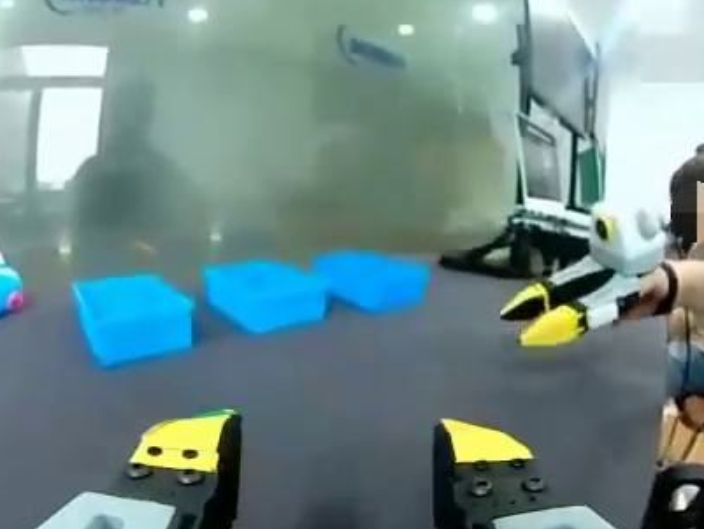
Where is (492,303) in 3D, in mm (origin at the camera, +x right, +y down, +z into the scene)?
(244, 66, 612)

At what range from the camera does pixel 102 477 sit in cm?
17.0

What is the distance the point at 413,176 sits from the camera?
996 mm

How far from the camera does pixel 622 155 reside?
1.90 m

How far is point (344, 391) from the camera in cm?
32.4

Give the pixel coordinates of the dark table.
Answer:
(350, 368)

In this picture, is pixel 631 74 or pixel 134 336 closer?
pixel 134 336

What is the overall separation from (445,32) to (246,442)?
1.19 meters

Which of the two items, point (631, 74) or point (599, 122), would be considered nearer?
point (599, 122)

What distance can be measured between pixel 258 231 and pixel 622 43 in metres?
2.53

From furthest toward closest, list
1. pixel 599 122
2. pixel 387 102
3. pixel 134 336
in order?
1. pixel 599 122
2. pixel 387 102
3. pixel 134 336

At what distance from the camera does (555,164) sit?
993mm

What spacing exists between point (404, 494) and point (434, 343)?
0.843 ft

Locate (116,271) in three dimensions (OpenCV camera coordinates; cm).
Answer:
(-40.3, 1.1, 54.8)

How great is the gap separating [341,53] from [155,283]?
0.65 meters

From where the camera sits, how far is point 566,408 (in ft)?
0.93

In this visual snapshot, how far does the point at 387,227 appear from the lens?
0.96m

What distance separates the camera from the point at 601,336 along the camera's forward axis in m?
0.46

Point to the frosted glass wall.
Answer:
[225,67]
